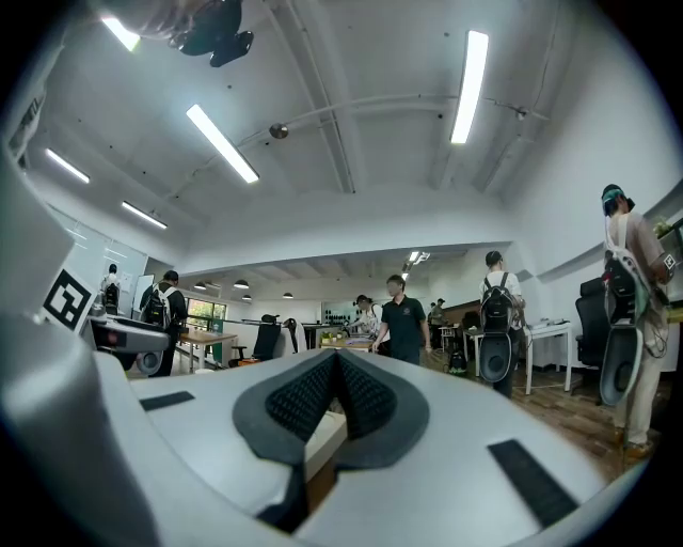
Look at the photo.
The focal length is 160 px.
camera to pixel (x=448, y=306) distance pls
487.4 centimeters, roughly.
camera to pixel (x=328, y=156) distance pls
227.8 centimeters, roughly.
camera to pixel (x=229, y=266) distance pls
310.9 centimeters, roughly.
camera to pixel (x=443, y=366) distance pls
275.6 centimeters, roughly.
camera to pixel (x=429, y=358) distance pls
365.0 centimeters, roughly.
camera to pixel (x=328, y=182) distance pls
280.8 centimeters, roughly.
